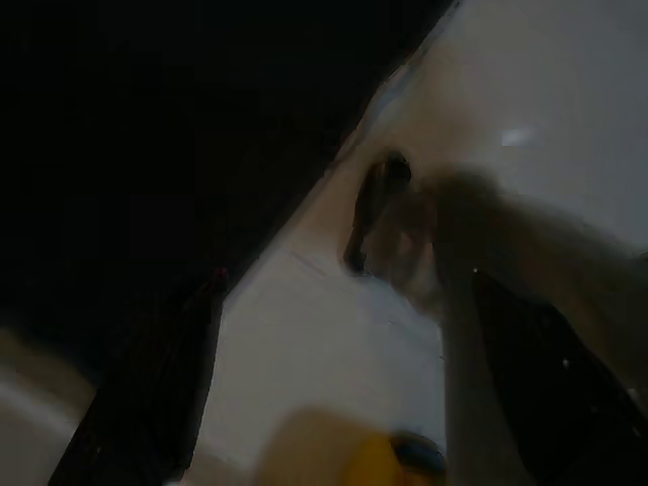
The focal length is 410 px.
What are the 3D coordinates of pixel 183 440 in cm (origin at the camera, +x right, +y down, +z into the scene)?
(-2.9, 4.0, 8.2)

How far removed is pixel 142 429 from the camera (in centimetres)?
7.1

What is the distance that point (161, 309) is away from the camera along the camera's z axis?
0.088 metres

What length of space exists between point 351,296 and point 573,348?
1.769ft

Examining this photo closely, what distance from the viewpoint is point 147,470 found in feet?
0.240

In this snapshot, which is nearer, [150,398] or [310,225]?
[150,398]

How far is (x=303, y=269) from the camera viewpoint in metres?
0.599

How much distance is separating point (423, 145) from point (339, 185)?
0.408ft

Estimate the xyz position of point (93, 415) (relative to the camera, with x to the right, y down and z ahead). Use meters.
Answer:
(-0.039, 0.029, 0.069)

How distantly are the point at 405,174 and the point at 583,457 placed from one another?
0.504m

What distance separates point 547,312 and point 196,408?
78 mm

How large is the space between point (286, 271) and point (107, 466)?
0.533m

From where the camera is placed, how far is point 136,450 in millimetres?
70

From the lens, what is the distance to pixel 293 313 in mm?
623

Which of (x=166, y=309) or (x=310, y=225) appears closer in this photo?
(x=166, y=309)

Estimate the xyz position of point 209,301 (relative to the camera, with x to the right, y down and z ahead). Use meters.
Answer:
(-0.028, 0.014, 0.097)

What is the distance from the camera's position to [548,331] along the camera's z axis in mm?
84

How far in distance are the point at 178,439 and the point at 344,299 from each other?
54.2cm

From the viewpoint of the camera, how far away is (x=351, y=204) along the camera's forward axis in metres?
0.571

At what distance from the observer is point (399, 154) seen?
552mm
